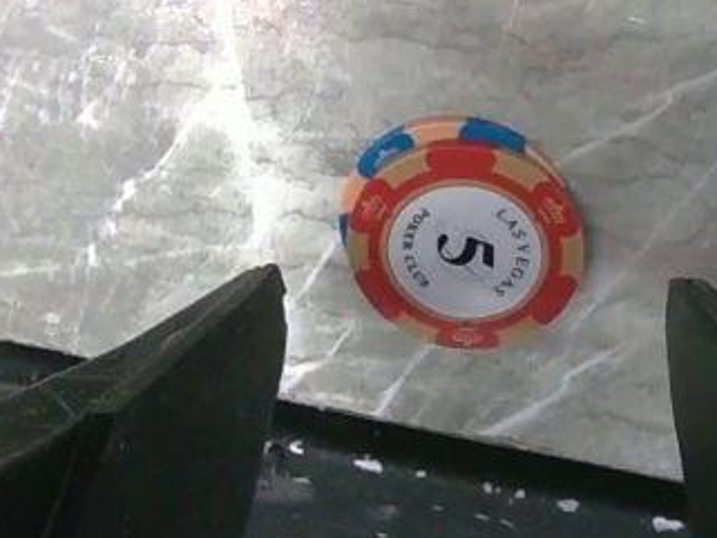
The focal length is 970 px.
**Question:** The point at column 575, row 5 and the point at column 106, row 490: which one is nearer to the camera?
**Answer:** point at column 106, row 490

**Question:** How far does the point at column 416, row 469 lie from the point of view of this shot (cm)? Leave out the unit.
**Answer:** 20.0

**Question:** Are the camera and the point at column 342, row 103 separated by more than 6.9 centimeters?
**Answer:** yes

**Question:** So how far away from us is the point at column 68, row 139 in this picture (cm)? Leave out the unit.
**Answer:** 17.4

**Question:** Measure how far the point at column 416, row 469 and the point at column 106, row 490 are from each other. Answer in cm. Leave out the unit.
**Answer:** 11.6

